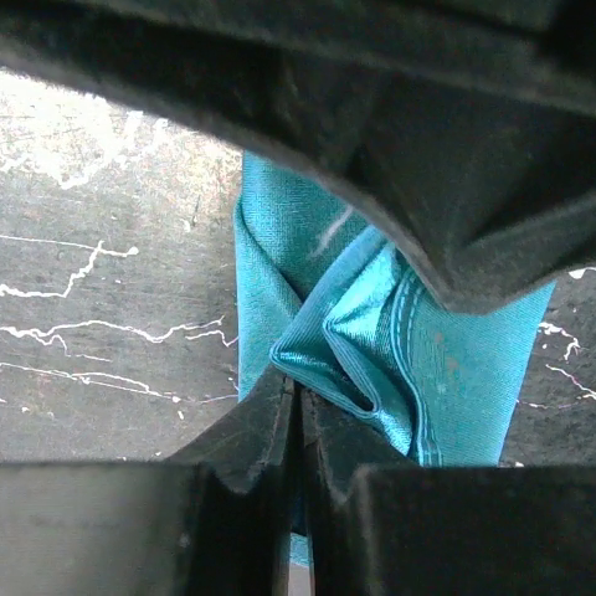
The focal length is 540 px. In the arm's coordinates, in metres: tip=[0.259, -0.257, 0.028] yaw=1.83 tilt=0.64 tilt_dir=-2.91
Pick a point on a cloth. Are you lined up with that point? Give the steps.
Cloth: at (415, 365)
Going straight down, the gripper lands at: (296, 349)
Gap right in the picture ≈ 0.027 m
Gap up in the picture ≈ 0.011 m (measured in the arm's xy plane; from this camera angle, the point appears below the landing spot)
Picture right, in the arm's axes = (cos(yaw), sin(yaw)) = (cos(1.83), sin(1.83)) = (-0.256, 0.967)
Picture up, in the arm's axes = (-sin(yaw), cos(yaw)) = (-0.967, -0.256)
Move = gap right · picture right + gap up · picture up = 0.027 · (-0.256, 0.967) + 0.011 · (-0.967, -0.256) = (-0.018, 0.023) m
New position = tip + move = (0.259, -0.257) + (-0.018, 0.023) = (0.241, -0.234) m
Length of the move = √((-0.018)² + 0.023²) = 0.029 m
Lined up (within 0.02 m)? 0.029 ≥ 0.02, so no
